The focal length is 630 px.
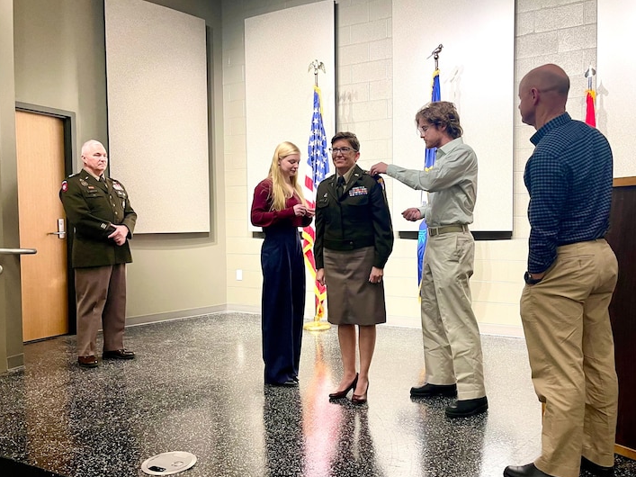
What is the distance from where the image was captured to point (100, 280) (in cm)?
448

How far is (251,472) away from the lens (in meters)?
2.49

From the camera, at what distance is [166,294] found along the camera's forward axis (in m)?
6.67

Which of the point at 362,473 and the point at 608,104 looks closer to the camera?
the point at 362,473

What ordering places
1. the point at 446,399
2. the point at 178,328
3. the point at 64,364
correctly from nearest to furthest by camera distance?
1. the point at 446,399
2. the point at 64,364
3. the point at 178,328

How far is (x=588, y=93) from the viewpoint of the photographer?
484 cm

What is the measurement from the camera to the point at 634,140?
4754mm

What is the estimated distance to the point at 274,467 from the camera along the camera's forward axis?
8.29 feet

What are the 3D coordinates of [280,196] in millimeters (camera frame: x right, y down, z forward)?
(-220, -244, 3706)

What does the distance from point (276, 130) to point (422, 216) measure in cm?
366

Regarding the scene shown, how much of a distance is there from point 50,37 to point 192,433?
13.6ft

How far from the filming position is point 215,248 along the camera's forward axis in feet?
23.8

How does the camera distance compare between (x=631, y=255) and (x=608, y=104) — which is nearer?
(x=631, y=255)

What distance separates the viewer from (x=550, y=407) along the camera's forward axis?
2.19 meters

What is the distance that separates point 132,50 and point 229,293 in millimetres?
2827

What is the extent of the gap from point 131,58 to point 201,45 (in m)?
1.00

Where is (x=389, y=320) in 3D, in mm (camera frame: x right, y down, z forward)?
(696, 795, 6104)

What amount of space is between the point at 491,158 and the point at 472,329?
8.48 feet

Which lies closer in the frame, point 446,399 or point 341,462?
point 341,462

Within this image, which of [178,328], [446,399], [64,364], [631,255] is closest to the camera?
[631,255]

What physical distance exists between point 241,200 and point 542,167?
5.32 meters

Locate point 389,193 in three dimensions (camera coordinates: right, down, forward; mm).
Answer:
(688, -439, 6112)

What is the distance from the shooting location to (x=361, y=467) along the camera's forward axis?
8.24 feet
